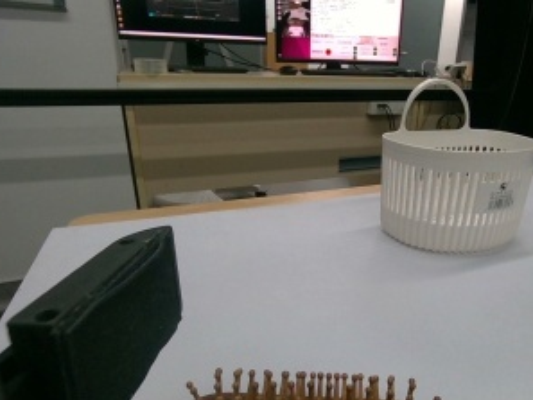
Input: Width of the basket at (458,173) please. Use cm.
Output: about 14.1 cm
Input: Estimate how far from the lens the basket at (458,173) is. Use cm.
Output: about 33.8 cm
